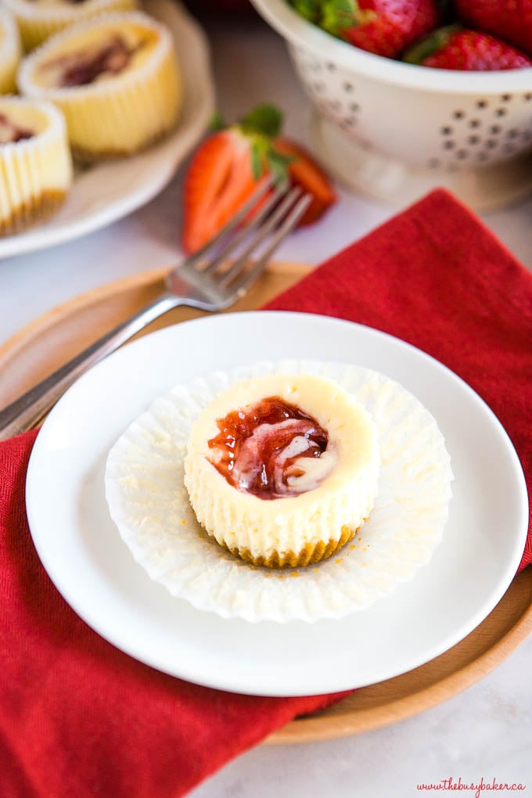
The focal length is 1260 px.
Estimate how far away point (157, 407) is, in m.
0.444
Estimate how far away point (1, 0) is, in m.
0.671
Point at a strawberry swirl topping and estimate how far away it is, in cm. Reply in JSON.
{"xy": [272, 449], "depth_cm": 40.9}
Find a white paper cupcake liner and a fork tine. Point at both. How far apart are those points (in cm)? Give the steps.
White paper cupcake liner: at (285, 590), depth ≈ 38.9 cm
Fork tine: at (271, 246), depth ≈ 55.5 cm
Difference across the image ≈ 12.6 cm
Depth difference = 55.5 - 38.9 = 16.6 cm
Distance = √(difference across the image² + depth difference²) = √(12.6² + 16.6²) = 20.8 cm
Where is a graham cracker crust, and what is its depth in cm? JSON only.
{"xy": [296, 557], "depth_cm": 40.0}
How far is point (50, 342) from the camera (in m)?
0.511
